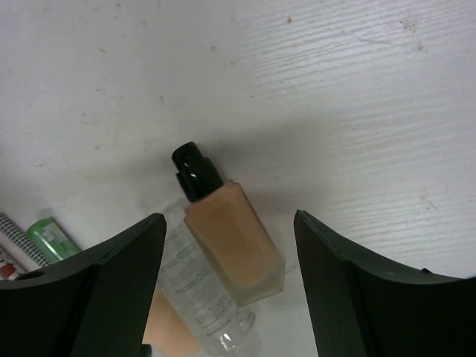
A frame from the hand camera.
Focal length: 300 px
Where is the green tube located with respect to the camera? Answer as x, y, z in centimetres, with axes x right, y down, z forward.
[-14.0, 3.9, 21.1]
